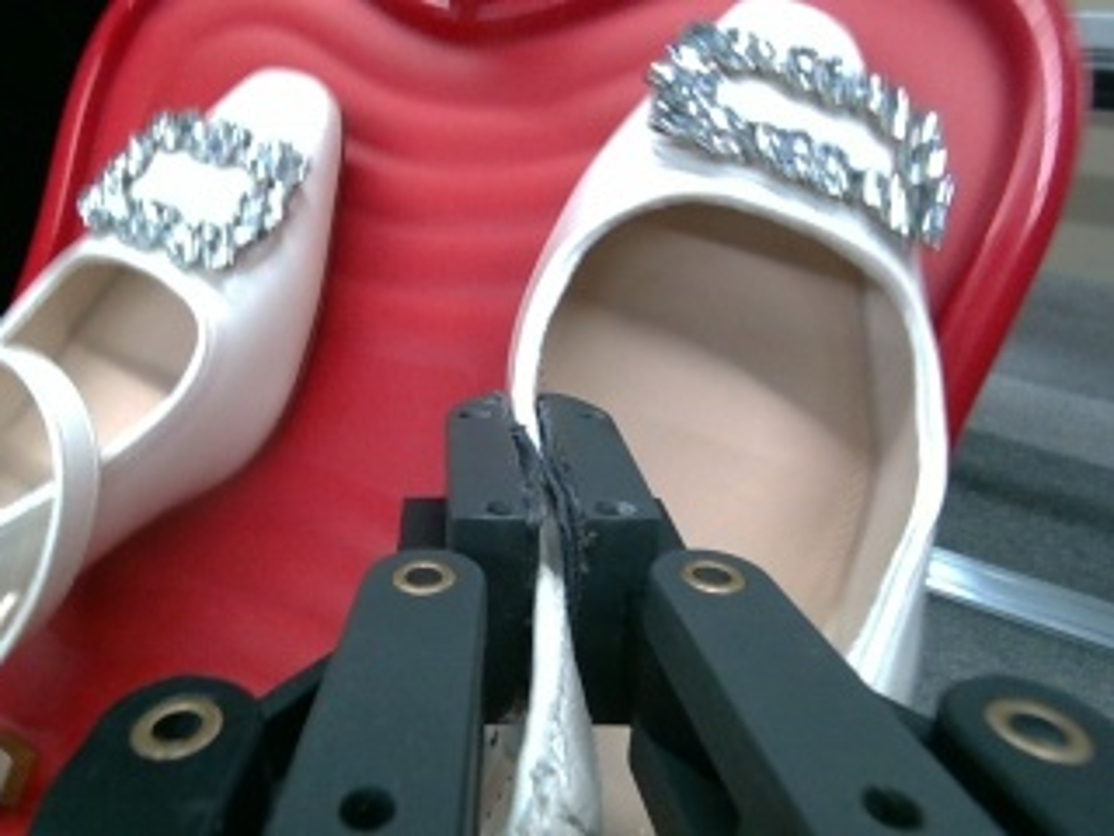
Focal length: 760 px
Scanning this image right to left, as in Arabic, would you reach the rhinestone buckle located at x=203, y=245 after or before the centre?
after
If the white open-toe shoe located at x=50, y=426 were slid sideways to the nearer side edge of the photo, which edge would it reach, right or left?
left
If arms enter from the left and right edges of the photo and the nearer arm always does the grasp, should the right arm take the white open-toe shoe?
no
